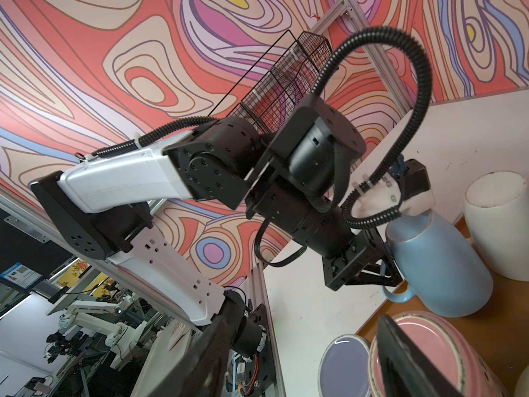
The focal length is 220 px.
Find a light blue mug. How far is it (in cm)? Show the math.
Location: (445, 273)
Endpoints: (395, 261), (485, 266)
Size in the image = sqrt((485 - 395)**2 + (266 - 261)**2) = 90 px
True size ~ 9.9 cm
Distance from the camera = focal length * true size / size in the image = 220 * 9.9 / 90 = 24.2 cm
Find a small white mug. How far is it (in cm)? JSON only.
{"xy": [514, 226], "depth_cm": 21.9}
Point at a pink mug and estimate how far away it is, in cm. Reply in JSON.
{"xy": [434, 335], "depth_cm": 17.6}
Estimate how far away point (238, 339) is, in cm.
45.7
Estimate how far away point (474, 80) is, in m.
0.555
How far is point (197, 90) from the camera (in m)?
0.633
